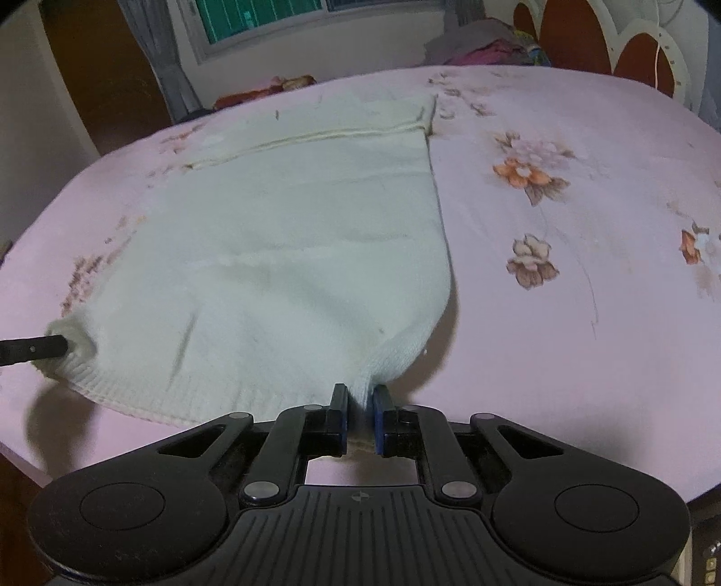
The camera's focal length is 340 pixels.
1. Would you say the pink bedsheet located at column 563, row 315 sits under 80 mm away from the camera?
Nope
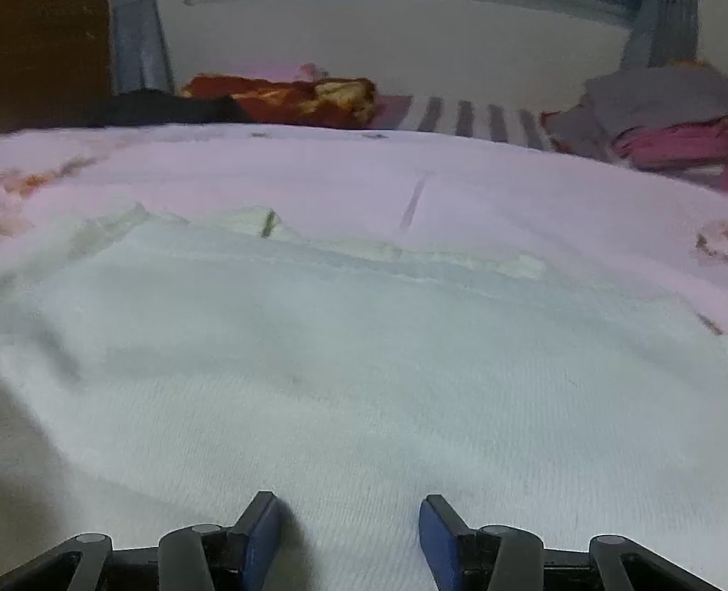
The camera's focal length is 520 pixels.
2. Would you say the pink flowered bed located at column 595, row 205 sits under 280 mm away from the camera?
Nope
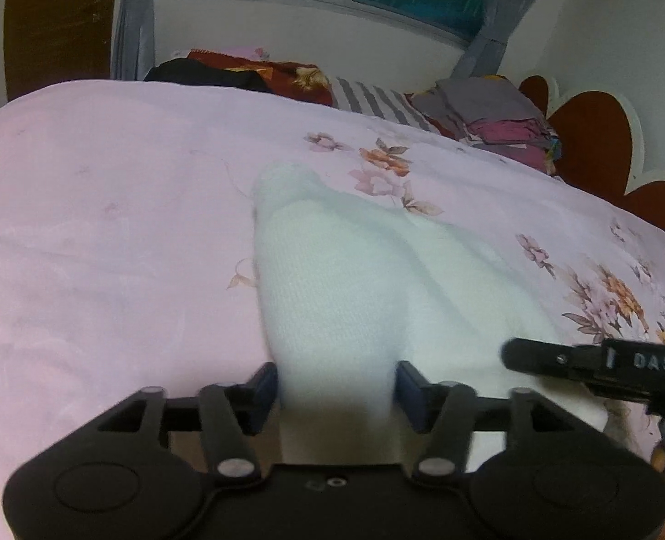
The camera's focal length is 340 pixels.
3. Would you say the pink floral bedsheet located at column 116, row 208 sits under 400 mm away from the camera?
Yep
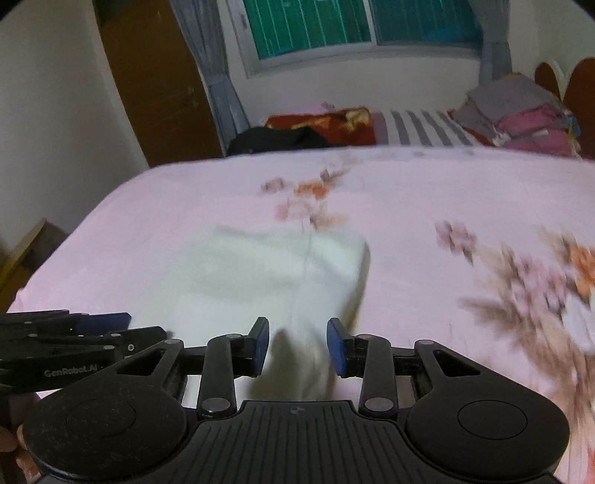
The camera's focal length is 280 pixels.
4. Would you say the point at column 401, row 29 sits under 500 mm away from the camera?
Nope
